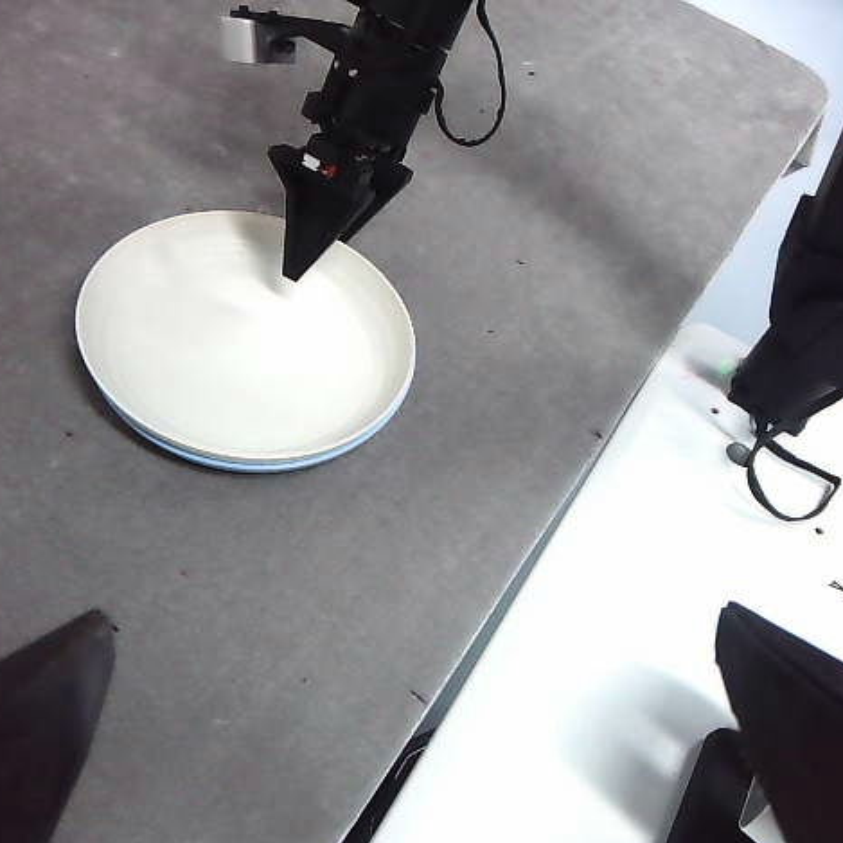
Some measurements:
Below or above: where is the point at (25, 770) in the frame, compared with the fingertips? Below.
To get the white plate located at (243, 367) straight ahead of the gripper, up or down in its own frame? Down.
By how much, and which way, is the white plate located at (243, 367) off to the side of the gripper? 4.4 inches to the left.
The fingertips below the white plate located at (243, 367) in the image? Yes.
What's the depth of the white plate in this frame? 20.2 inches.
